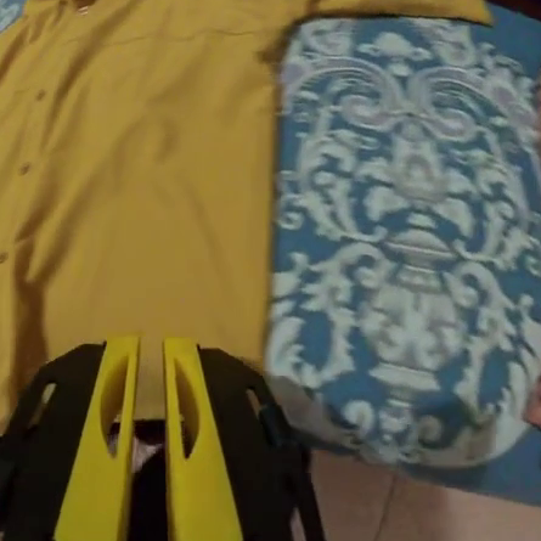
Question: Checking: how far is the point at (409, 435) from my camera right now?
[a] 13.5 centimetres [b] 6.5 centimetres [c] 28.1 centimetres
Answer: c

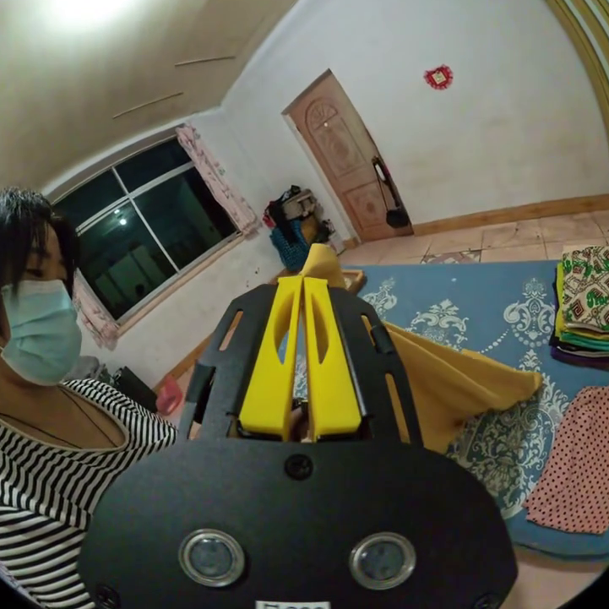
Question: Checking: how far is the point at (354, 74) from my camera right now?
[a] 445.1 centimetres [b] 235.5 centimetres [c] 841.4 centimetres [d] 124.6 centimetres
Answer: b

